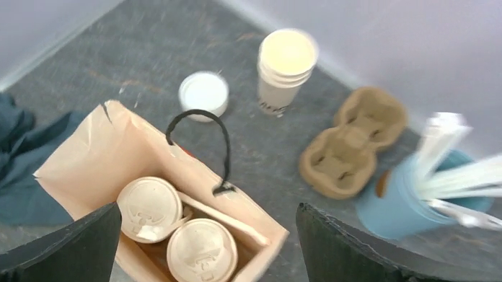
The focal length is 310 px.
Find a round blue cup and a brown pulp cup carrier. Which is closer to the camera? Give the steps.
Round blue cup: at (396, 216), depth: about 46.2 cm
Brown pulp cup carrier: at (371, 118), depth: about 57.7 cm
Depths: 46.2 < 57.7
Closer: round blue cup
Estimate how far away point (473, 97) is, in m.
0.520
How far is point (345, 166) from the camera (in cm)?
54.6
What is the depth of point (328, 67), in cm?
65.9
